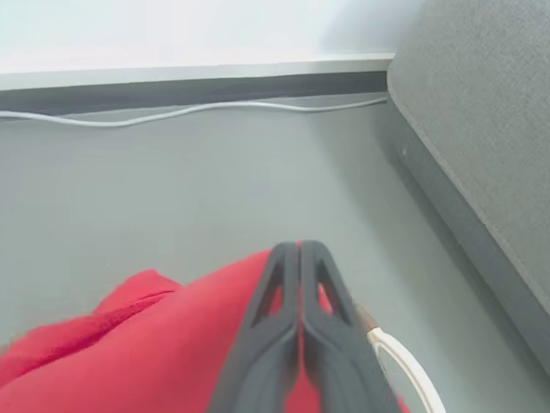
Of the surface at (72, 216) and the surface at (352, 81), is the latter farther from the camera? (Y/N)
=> Y
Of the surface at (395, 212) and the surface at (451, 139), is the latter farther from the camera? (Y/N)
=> N
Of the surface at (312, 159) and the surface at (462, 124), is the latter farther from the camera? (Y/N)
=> N
